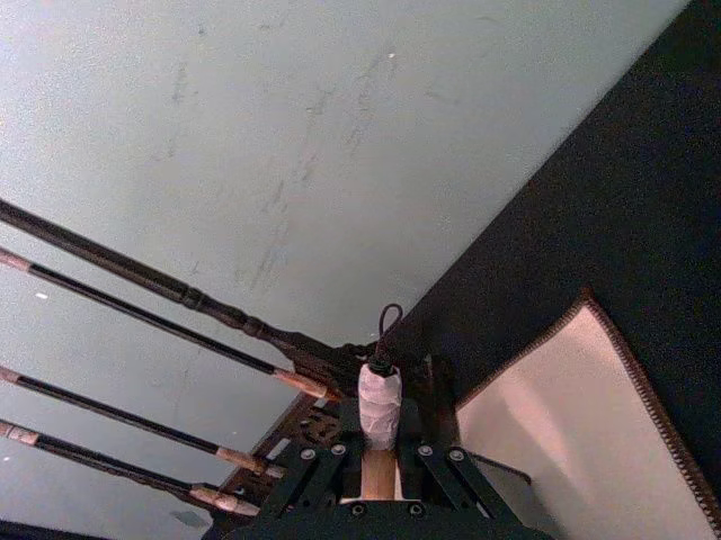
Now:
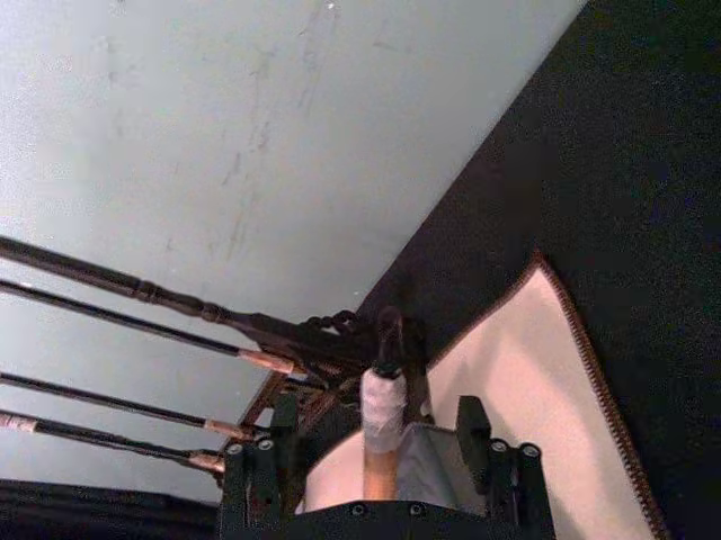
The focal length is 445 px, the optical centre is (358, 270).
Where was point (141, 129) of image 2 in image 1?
[193, 151]
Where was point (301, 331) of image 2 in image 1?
[336, 355]
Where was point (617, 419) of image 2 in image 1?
[684, 450]
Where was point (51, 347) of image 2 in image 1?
[52, 365]
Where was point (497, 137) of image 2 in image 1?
[533, 189]
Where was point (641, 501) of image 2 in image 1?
[718, 532]
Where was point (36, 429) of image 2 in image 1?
[36, 442]
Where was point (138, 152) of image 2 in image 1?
[185, 173]
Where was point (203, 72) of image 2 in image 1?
[262, 103]
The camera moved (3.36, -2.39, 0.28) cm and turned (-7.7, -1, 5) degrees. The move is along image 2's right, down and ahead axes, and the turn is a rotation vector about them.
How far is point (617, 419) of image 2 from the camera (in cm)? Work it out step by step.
Same point in image 1: (684, 450)
Lens distortion: small
Corrected for the turn = (684, 450) rotated by (7.7, 1, -5) degrees = (694, 357)
Disparity in x = 694 - 617 = 77 px
Pixels from centre = 694 - 358 = 336 px
Depth = (focal length * move right - pixels from centre * move ahead) / disparity = (445 * 3.36 - 336 * 0.28) / 77 = (1495.2 - 94.08) / 77 = 1401.12 / 77 = 18.2 cm
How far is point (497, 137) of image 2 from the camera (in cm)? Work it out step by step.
Same point in image 1: (533, 189)
Lens distortion: small
Corrected for the turn = (533, 189) rotated by (7.7, 1, -5) degrees = (538, 108)
Disparity in x = 538 - 497 = 41 px
Pixels from centre = 538 - 358 = 180 px
Depth = (focal length * move right - pixels from centre * move ahead) / disparity = (445 * 3.36 - 180 * 0.28) / 41 = (1495.2 - 50.4) / 41 = 1444.8 / 41 = 35.2 cm
